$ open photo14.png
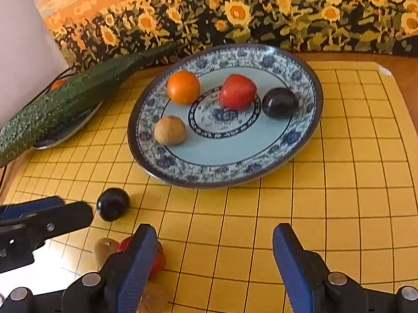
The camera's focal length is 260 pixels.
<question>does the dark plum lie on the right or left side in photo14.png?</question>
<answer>Right.</answer>
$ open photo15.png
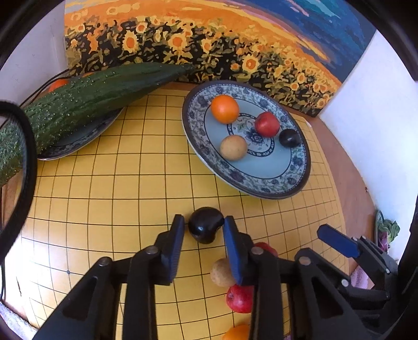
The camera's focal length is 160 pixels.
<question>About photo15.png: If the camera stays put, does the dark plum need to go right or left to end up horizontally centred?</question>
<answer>Left.</answer>
